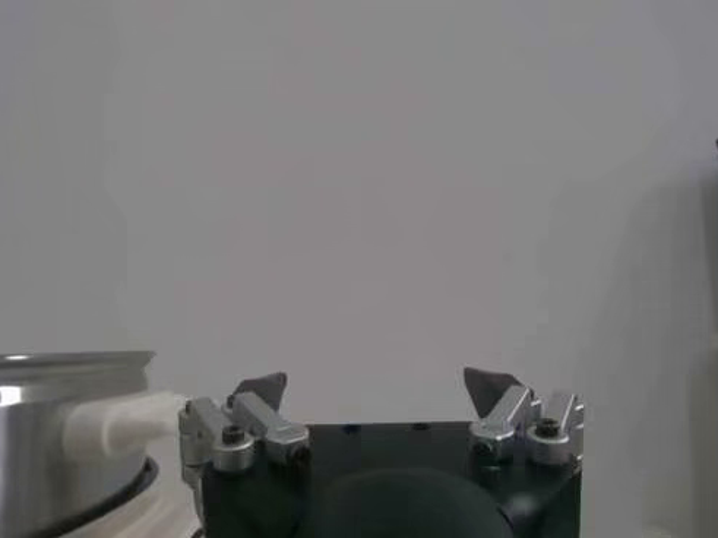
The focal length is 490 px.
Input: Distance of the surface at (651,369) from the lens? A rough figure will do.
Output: approximately 63 cm
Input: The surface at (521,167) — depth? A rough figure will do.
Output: approximately 66 cm
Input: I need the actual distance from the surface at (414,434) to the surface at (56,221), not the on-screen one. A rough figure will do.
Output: approximately 58 cm
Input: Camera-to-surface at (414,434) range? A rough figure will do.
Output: approximately 16 cm
